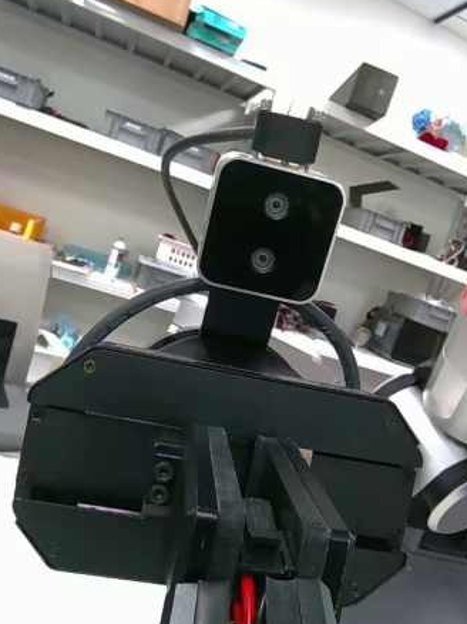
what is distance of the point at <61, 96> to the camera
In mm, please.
Estimated at 2556 mm.
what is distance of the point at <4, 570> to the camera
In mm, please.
Estimated at 661 mm.
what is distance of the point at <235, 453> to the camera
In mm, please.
Estimated at 163 mm.
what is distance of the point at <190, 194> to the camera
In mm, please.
Estimated at 2613 mm.
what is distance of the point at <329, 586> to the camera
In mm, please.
Estimated at 102 mm.
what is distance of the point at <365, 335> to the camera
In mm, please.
Estimated at 3019 mm.
